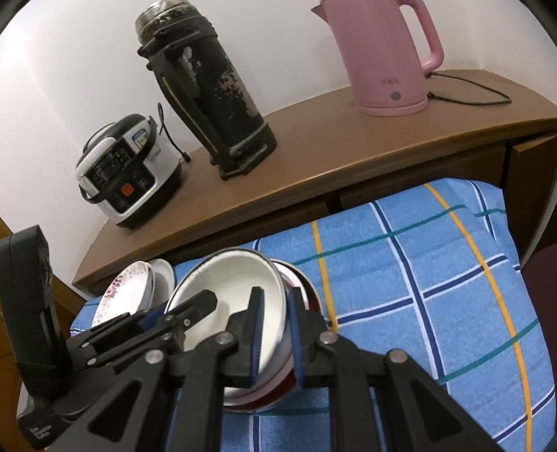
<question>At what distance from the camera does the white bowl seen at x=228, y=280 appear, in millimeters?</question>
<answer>Maybe 175 millimeters.</answer>
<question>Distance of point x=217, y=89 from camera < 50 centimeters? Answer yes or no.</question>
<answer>yes</answer>
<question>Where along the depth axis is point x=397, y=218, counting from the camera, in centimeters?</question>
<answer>It's about 23.4 centimeters away.</answer>
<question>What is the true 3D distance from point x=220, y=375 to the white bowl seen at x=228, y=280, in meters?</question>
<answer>I get 0.116 meters.</answer>
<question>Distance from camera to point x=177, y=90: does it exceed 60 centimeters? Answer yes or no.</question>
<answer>no</answer>
